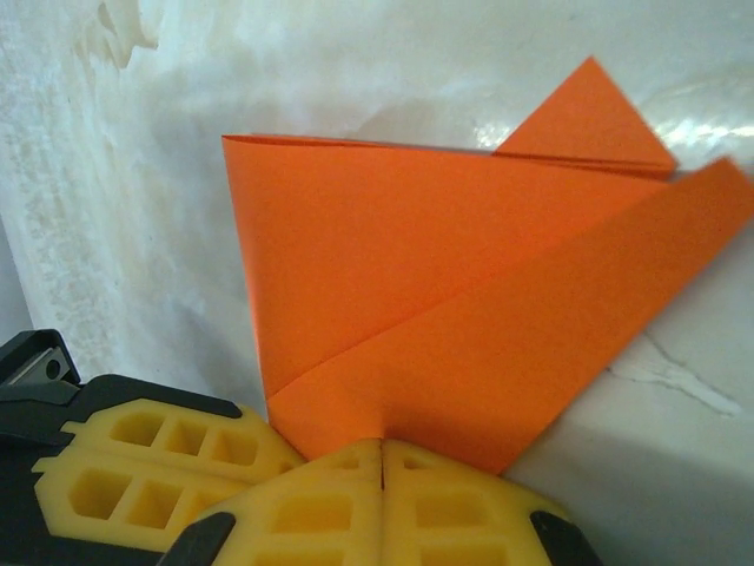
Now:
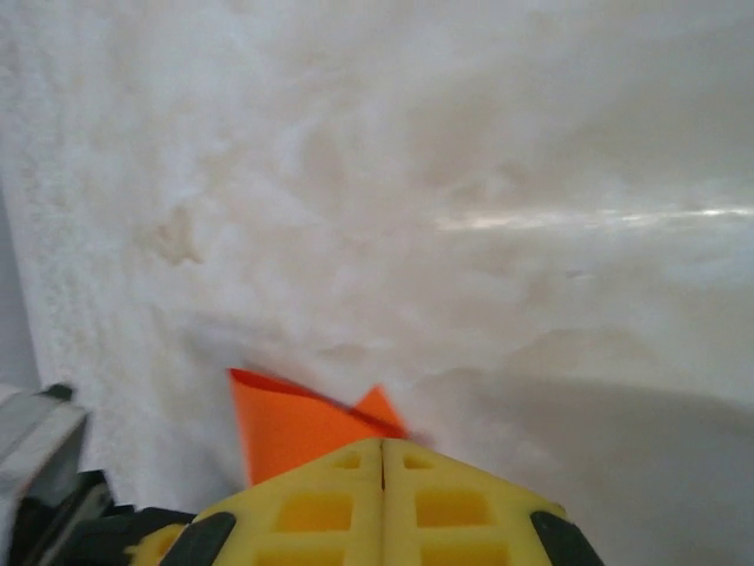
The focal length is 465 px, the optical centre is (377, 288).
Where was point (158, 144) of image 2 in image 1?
out of view
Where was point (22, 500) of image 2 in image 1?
out of view
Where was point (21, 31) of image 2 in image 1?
out of view
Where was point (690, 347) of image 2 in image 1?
out of view
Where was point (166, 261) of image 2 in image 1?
[113, 64]
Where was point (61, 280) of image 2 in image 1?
[15, 141]
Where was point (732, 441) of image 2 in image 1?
out of view
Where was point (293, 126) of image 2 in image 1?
out of view
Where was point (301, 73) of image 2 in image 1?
out of view
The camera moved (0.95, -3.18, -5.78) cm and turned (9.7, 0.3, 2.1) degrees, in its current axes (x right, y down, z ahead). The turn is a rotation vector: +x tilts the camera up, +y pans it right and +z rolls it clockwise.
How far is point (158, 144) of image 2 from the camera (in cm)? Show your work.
Match in image 1: out of view, so can't triangulate
Depth ~ 20.5 cm
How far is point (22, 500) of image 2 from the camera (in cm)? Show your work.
Match in image 1: out of view, so can't triangulate
Depth ~ 12.8 cm
